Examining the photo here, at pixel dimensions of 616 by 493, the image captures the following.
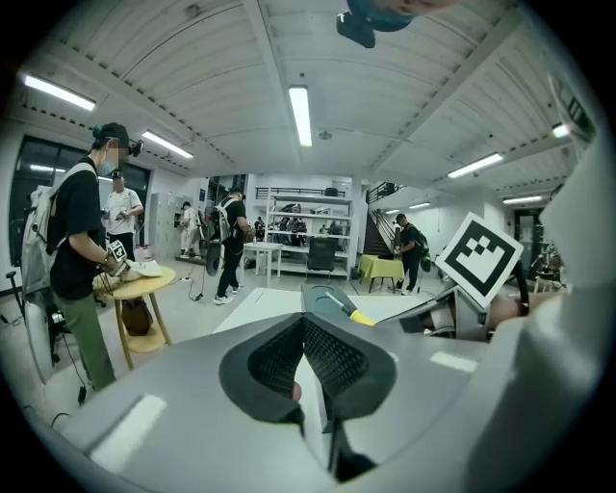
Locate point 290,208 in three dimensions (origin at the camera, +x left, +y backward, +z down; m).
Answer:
(0.309, -3.287, -0.811)

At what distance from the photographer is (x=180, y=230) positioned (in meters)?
3.579

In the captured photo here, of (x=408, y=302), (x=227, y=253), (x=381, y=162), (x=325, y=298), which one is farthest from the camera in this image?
(x=381, y=162)

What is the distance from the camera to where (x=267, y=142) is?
8.920 ft

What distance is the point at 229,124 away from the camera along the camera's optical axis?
2017 mm

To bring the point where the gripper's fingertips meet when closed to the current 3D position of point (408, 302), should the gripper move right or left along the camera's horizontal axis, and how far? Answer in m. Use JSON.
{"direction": "right", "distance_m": 0.470}

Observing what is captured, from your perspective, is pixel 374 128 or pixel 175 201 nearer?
pixel 374 128

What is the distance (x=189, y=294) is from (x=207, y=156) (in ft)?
11.170

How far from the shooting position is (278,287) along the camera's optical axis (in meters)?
2.631

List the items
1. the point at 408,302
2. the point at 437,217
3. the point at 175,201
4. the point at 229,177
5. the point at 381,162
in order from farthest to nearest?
the point at 229,177
the point at 437,217
the point at 175,201
the point at 381,162
the point at 408,302

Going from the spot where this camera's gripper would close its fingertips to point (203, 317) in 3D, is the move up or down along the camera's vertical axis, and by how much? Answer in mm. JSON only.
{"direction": "down", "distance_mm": 861}

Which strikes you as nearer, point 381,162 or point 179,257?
point 381,162

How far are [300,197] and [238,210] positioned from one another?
1833 mm

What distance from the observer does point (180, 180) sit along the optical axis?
3613 mm

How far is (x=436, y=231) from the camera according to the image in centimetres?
412.9

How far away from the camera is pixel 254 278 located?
2.942 metres

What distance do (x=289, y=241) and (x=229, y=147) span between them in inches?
114.92

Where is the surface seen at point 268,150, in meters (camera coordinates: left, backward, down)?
(0.840, -3.053, -2.203)

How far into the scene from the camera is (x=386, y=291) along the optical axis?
269.4cm

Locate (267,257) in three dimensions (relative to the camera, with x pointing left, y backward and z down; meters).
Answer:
(0.890, -3.472, 0.342)

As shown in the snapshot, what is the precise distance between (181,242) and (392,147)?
582.2 cm

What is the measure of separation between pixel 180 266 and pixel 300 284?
120.20 inches

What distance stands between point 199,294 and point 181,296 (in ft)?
0.958

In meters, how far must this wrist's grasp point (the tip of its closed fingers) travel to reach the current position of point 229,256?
1.997

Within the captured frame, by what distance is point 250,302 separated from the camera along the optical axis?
0.510m

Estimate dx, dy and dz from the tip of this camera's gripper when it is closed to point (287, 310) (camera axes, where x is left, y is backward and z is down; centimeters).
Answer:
(6.6, -38.3, 18.7)

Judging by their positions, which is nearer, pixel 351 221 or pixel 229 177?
pixel 351 221
